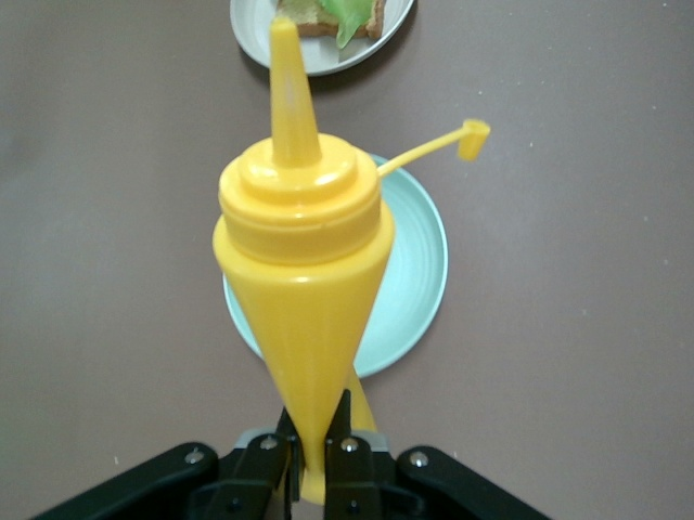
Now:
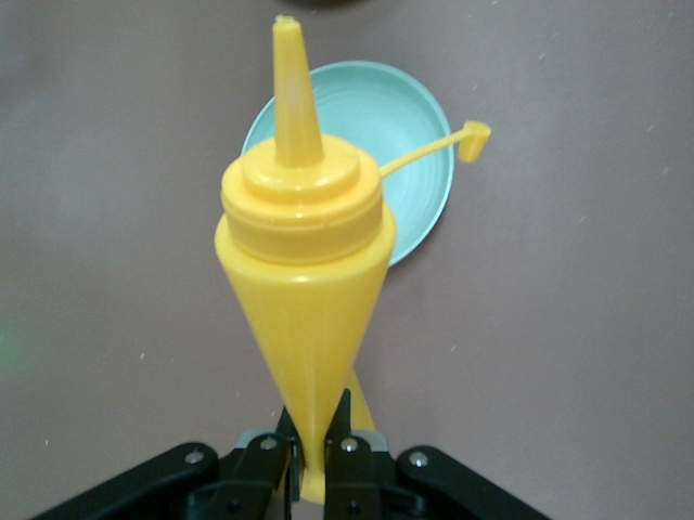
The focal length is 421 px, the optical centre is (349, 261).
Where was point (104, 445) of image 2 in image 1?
out of view
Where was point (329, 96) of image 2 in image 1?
hidden
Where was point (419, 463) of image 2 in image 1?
on the gripper
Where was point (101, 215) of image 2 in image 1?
[79, 304]
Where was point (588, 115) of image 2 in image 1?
[581, 204]
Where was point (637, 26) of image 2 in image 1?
[621, 118]
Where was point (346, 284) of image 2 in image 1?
moved
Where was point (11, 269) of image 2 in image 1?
out of view
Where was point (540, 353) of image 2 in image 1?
[550, 460]
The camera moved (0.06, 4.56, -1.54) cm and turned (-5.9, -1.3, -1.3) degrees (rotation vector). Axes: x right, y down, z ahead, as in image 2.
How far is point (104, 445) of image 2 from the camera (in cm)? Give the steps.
Same point in image 1: out of view, so can't triangulate
Depth ≈ 43.3 cm
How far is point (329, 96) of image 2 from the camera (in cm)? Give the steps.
Same point in image 1: hidden, so can't triangulate
Depth ≈ 39.9 cm
